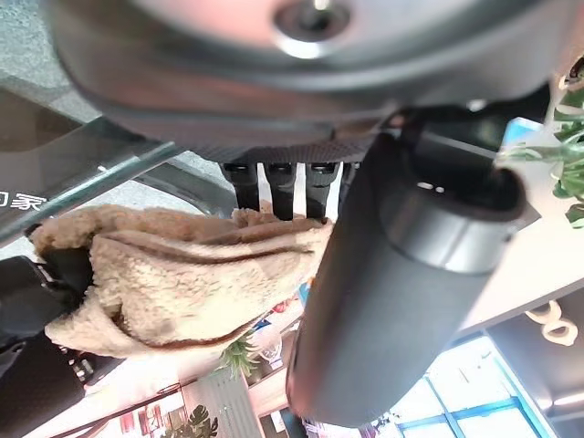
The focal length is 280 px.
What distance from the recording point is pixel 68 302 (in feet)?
0.413

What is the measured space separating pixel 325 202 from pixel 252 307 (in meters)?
0.073

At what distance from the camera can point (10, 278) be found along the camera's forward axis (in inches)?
4.40

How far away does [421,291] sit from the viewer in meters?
0.054

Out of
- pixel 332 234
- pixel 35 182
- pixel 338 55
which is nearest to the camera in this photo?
pixel 338 55

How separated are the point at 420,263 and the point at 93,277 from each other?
0.470ft

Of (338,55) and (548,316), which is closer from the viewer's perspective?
(338,55)

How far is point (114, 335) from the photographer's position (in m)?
0.128

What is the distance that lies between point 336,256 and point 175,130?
0.155ft

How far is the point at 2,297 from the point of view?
108mm

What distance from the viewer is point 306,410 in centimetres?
8.6

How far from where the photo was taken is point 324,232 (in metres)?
0.150

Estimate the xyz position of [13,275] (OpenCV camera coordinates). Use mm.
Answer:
(-121, 19, 113)

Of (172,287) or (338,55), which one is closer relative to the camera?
(338,55)

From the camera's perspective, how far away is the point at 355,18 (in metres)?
0.042

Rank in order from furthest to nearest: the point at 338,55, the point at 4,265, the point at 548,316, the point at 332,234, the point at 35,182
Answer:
the point at 548,316 > the point at 35,182 > the point at 4,265 > the point at 332,234 > the point at 338,55

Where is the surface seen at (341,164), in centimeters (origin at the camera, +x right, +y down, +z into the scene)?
(1.8, -3.0, 12.7)

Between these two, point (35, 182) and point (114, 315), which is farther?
point (35, 182)

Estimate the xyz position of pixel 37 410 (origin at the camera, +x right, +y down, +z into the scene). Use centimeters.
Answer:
(-15.0, 10.2, 15.2)

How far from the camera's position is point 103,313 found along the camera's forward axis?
126mm

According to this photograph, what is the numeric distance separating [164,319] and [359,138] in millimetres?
124

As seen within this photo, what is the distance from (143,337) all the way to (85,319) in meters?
0.026

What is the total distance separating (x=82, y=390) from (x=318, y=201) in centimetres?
18.4
